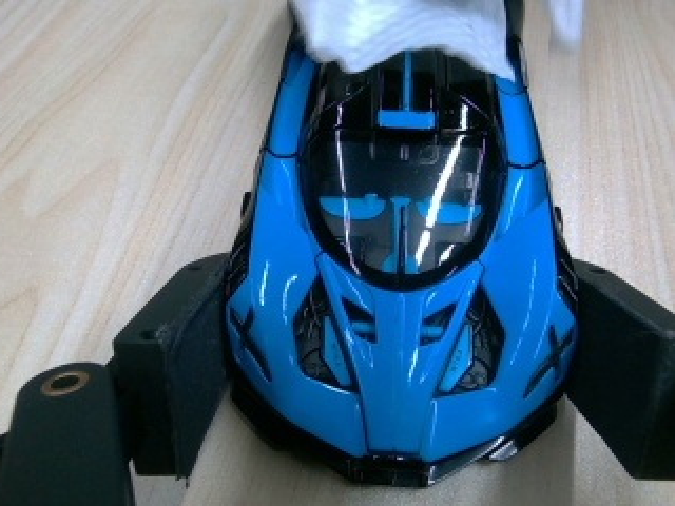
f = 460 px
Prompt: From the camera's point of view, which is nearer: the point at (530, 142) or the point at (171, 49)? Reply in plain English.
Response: Of the point at (530, 142) and the point at (171, 49), the camera is closer to the point at (530, 142).

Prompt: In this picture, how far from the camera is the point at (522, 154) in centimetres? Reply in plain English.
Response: The picture puts the point at (522, 154) at a depth of 8.5 cm.

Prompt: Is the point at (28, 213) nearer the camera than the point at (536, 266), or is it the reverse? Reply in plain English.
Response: From the camera's viewpoint, the closer of the point at (28, 213) and the point at (536, 266) is the point at (536, 266).

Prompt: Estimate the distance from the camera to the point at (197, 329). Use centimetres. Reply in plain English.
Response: The distance from the camera to the point at (197, 329) comes out to 7.2 cm.

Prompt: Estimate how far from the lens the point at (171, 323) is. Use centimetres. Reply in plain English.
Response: The range from the camera to the point at (171, 323) is 6.7 cm.

